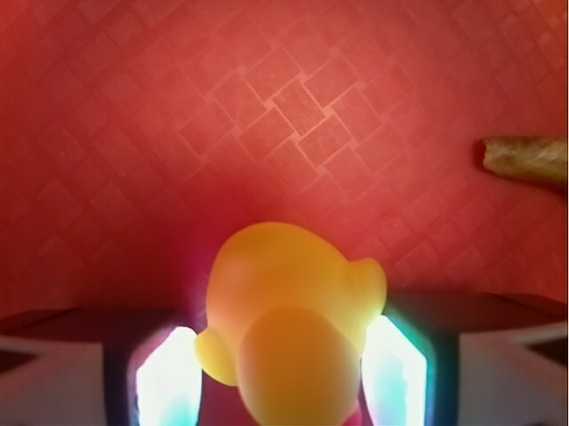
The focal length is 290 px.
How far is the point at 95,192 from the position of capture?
52 mm

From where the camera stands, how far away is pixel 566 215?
0.061 m

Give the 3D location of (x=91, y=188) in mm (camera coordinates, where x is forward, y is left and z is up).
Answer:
(52, 32, 5)

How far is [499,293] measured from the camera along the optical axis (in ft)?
0.203

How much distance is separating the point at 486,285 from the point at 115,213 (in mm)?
78

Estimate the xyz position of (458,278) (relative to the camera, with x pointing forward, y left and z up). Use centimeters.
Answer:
(6.1, -4.0, -1.3)

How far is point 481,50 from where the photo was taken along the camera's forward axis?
0.055m

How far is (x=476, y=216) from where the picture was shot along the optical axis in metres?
0.059

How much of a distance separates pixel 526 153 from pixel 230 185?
0.058 m

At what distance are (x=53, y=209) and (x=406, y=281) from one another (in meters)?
0.070

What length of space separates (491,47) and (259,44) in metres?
0.048

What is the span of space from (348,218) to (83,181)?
0.050 m

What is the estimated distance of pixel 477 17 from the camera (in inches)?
2.11

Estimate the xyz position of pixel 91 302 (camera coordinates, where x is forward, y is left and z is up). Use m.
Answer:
(0.055, 0.035, -0.017)

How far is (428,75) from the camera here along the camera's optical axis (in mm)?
54

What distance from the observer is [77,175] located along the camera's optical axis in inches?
2.01

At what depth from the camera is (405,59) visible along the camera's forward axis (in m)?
0.053

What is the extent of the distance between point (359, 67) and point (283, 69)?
0.014 meters
